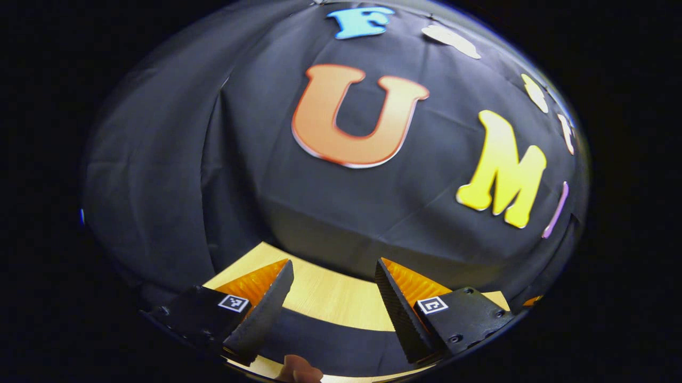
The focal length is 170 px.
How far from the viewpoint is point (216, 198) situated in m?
0.363

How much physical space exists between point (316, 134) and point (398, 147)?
0.437 feet

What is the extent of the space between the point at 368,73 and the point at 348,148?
0.160 m

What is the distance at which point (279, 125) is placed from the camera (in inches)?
10.64

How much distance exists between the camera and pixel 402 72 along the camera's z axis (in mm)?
201

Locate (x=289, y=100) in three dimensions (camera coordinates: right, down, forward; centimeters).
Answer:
(-9.2, -19.3, 25.8)

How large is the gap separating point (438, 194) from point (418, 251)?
0.128m

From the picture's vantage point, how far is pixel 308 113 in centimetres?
25.7

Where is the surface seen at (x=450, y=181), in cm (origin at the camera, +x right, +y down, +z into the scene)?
(18.2, -2.3, 23.6)

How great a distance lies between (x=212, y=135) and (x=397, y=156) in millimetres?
393

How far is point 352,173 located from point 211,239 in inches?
19.62

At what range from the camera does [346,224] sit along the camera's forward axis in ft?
0.951

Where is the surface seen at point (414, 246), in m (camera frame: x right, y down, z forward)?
(0.138, 0.109, 0.278)

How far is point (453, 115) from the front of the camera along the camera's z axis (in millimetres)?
209

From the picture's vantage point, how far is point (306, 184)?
0.938 feet

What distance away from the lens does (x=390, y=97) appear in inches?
8.88

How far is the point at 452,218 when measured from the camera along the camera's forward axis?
246 millimetres

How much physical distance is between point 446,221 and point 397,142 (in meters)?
0.172
